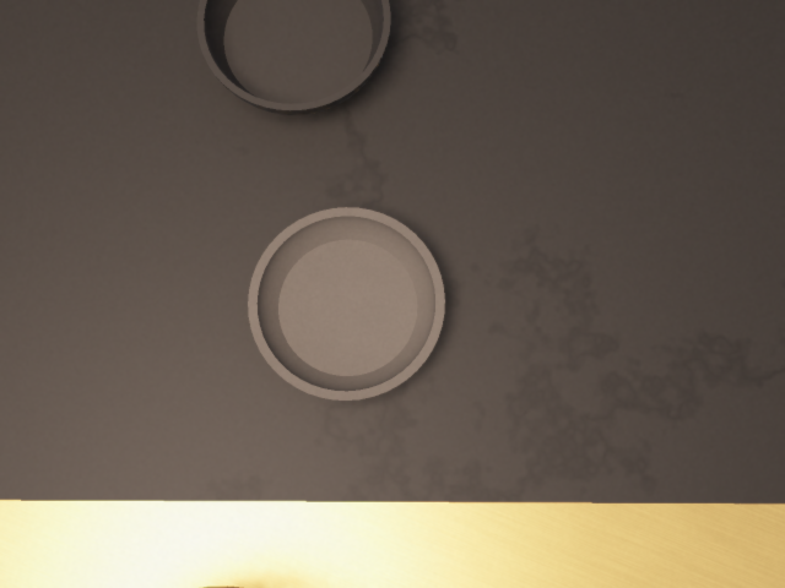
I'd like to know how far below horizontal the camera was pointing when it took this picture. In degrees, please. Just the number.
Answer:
78
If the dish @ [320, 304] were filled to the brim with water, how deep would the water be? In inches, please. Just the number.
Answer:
0.3
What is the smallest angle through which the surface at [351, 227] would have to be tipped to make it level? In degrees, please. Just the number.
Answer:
53
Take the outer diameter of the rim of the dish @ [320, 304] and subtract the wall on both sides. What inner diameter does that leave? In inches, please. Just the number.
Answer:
2.0
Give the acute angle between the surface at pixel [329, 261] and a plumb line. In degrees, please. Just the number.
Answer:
90
